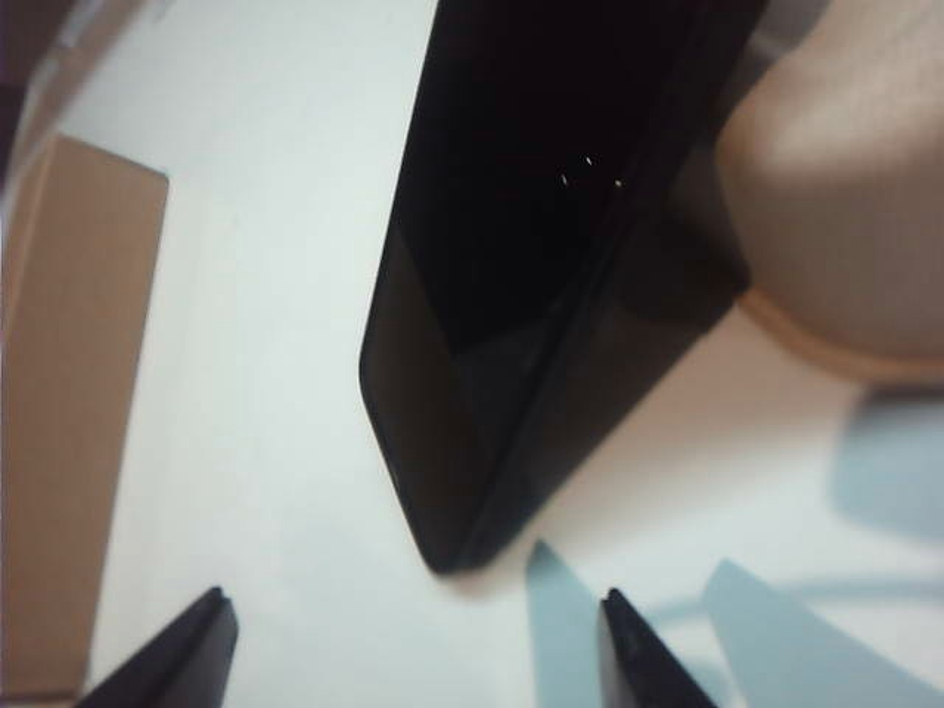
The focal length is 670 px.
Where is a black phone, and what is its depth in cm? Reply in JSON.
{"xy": [562, 111], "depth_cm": 11.7}
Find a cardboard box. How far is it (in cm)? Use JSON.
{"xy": [80, 251], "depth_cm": 38.2}
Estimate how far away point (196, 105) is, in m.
0.431
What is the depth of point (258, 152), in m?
0.346
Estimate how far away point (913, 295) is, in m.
0.106
